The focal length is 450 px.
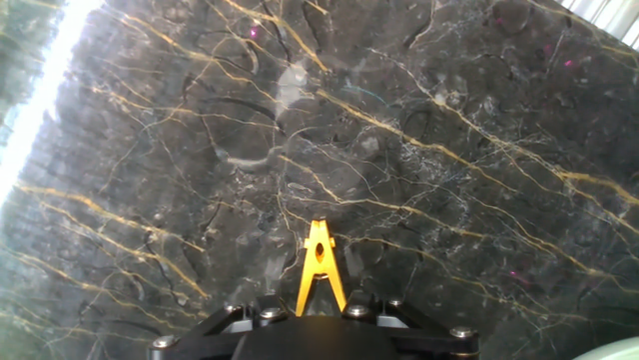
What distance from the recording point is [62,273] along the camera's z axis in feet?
0.86

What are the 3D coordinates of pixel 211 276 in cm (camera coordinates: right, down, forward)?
(-6.5, 5.9, 26.3)

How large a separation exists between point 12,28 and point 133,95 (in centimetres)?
6.8

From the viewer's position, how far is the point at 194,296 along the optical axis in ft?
0.87

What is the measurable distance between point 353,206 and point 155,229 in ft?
0.37

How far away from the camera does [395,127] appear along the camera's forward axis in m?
0.24

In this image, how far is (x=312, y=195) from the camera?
252 millimetres

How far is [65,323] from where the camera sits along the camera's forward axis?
269 millimetres

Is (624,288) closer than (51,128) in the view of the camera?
No

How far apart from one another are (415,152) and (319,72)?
0.223 feet

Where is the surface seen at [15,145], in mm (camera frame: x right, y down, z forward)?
(-166, -16, 244)

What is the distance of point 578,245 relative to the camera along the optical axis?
0.856 feet

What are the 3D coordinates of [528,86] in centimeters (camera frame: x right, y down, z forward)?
(10.9, -4.7, 24.0)

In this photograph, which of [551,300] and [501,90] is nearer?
[501,90]

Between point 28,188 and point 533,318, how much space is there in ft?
0.98

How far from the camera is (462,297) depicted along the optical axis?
268mm

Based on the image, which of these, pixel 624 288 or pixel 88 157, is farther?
pixel 624 288

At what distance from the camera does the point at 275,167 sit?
0.25 m

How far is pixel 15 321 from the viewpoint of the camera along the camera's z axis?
26.8 centimetres

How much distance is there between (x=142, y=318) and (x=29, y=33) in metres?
0.17

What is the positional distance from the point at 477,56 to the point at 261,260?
0.534 feet
